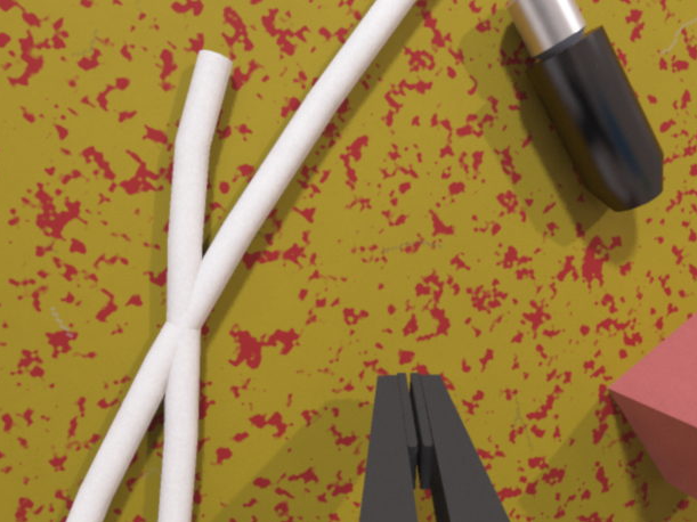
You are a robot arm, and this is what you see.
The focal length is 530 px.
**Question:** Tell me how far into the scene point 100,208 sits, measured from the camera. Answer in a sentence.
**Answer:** Point 100,208 has a depth from the camera of 97mm.

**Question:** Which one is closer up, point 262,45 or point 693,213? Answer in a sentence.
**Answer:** When point 262,45 and point 693,213 are compared by distance to the camera, the closer is point 262,45.

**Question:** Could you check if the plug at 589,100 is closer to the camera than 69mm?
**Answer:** nope

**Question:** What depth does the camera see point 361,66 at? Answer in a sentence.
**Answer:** The distance from the camera to point 361,66 comes out to 100mm.

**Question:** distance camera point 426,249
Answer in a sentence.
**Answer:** Relative to the camera, point 426,249 sits at a depth of 111mm.

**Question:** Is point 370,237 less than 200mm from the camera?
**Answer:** yep

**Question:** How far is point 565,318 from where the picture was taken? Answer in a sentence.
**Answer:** Point 565,318 lies at roughly 120mm from the camera.

